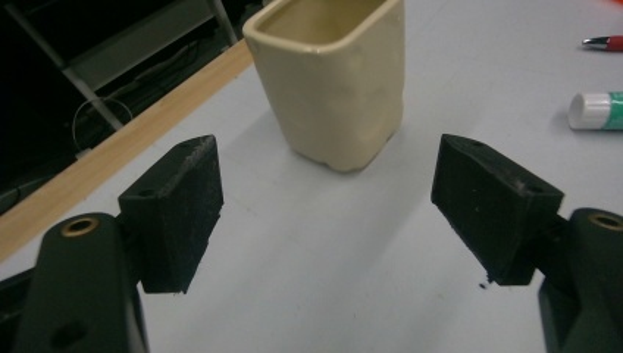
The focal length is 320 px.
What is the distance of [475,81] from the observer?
28.3cm

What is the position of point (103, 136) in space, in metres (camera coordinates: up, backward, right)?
(0.196, -1.520, -0.999)

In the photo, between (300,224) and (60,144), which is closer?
(300,224)

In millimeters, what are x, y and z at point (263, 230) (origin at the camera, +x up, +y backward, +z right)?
(-39, -233, -35)

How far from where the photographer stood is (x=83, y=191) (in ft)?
1.072

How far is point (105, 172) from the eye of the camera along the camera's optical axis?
0.339 m

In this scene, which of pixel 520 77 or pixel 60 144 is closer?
pixel 520 77

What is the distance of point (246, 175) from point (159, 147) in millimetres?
112

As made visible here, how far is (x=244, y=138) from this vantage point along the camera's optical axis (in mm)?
301

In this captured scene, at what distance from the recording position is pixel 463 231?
97 millimetres

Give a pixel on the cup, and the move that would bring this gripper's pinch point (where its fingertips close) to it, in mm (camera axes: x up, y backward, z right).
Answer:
[334,81], offset (50, -74, 8)

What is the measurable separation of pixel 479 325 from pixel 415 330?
1.32 inches

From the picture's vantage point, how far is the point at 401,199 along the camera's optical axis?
225mm

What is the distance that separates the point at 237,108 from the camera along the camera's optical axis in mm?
334

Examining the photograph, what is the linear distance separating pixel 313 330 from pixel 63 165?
171.8 cm

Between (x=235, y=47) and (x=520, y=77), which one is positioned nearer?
(x=520, y=77)

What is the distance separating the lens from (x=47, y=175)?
146.8cm

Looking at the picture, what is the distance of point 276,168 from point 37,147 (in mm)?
1587
